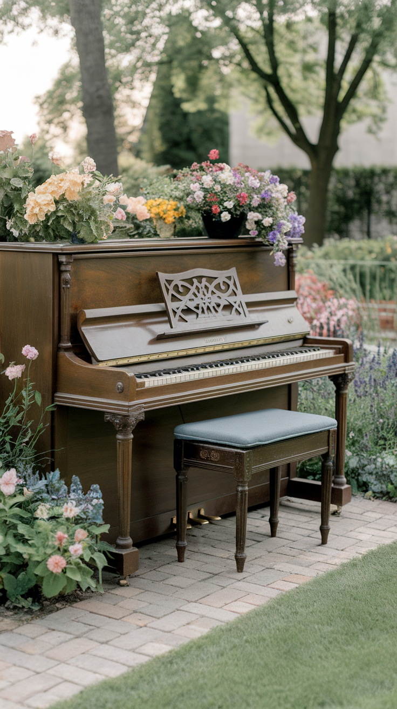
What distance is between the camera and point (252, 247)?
461 centimetres

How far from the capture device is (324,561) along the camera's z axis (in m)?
3.92

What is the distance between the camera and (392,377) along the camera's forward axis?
559 cm

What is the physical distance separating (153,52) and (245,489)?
812cm

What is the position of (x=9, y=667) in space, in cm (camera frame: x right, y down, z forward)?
(-65, 107, 285)

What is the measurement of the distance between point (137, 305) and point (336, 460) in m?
1.66

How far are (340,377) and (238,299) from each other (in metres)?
0.79

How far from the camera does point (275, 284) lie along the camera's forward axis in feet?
15.8

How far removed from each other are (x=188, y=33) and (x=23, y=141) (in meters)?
3.84

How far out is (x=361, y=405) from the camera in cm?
552

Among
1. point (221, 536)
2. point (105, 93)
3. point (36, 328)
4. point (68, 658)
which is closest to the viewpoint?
point (68, 658)

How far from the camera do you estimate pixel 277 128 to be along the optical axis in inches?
558

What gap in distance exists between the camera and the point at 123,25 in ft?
29.9

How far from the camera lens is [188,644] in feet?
9.78

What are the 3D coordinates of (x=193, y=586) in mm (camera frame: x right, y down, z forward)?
(-20, 1011, 3625)

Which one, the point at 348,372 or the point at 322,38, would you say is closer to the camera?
the point at 348,372

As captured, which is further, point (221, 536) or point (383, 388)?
point (383, 388)

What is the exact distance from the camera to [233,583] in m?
3.66

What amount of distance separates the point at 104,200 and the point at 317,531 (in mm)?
2061

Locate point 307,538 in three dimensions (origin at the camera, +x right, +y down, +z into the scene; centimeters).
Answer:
(57, 95, 431)

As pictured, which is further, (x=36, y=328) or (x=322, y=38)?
(x=322, y=38)

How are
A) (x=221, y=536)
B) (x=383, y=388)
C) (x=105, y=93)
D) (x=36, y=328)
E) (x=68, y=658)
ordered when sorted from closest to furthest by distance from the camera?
(x=68, y=658), (x=36, y=328), (x=221, y=536), (x=383, y=388), (x=105, y=93)

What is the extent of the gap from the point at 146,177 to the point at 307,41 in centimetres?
577
